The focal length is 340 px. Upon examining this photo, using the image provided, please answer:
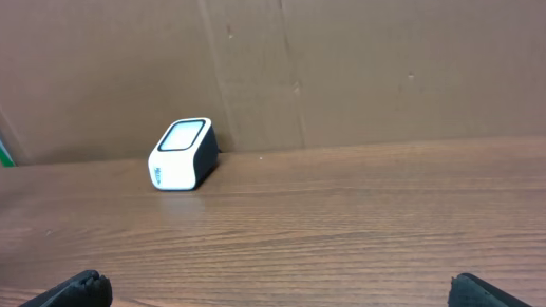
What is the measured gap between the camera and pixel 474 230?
36.2cm

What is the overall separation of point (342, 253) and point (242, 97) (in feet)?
1.25

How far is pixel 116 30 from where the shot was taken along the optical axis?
26.50 inches

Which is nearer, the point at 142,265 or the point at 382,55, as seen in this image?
the point at 142,265

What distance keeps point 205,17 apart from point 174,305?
0.47 m

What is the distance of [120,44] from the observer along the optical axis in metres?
0.68

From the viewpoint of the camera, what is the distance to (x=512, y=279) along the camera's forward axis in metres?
0.29

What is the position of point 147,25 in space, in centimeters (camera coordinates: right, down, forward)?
(-23.3, -23.7, 65.1)

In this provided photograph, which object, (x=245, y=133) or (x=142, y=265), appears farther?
(x=245, y=133)

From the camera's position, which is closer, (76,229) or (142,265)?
(142,265)

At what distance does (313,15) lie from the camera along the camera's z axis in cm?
55.9

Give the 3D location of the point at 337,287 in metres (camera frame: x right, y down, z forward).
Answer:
(0.063, 0.132, 0.330)

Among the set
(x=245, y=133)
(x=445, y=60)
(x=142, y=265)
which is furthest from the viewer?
(x=245, y=133)

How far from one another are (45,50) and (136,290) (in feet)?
2.00

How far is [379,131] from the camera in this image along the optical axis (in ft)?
1.99

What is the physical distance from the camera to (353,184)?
1.644ft

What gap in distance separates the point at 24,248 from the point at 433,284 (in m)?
0.56

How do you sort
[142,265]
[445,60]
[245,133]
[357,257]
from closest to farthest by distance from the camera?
[357,257]
[142,265]
[445,60]
[245,133]

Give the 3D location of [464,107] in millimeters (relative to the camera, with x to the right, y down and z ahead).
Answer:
(314, -76, 549)

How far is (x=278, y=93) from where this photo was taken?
0.63 metres

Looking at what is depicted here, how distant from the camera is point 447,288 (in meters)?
0.30

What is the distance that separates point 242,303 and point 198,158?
29.6 centimetres

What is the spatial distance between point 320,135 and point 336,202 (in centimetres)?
20.2
